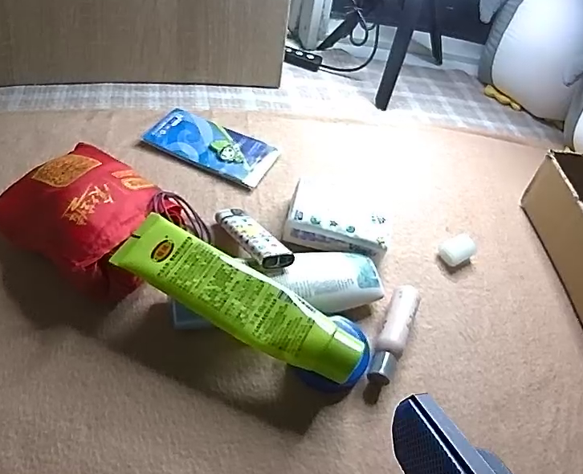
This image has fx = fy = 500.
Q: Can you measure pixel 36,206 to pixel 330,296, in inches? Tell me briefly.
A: As the crow flies, pixel 36,206 to pixel 330,296 is 7.9in.
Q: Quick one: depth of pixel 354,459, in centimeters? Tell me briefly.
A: The depth of pixel 354,459 is 26.5cm.
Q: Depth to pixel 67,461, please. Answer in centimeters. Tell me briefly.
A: The z-distance from the camera to pixel 67,461 is 22.7cm.
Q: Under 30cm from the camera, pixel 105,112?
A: nope
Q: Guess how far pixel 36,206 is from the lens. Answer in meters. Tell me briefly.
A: The estimated depth of pixel 36,206 from the camera is 0.291m.
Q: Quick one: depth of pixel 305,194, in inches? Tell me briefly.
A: The range from the camera to pixel 305,194 is 14.3in.
